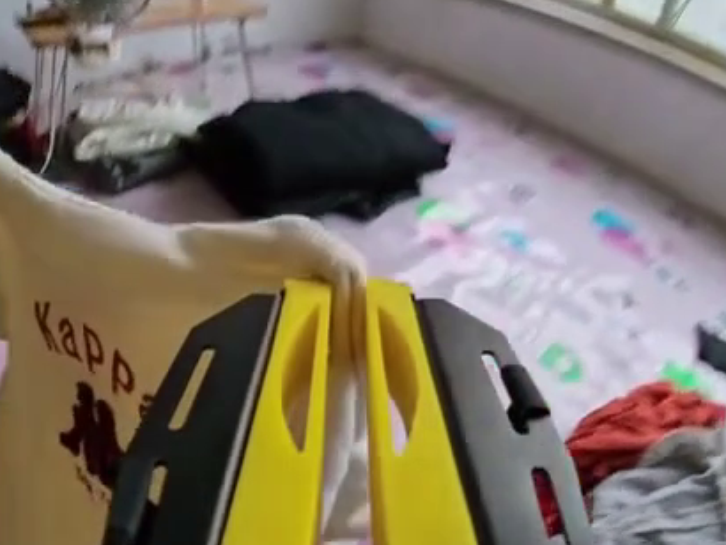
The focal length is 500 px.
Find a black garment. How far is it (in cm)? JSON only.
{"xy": [358, 154], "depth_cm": 114.7}
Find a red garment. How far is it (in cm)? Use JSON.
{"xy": [613, 437], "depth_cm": 64.5}
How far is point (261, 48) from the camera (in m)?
2.085
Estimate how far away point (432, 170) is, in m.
1.304
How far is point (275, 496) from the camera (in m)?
0.068
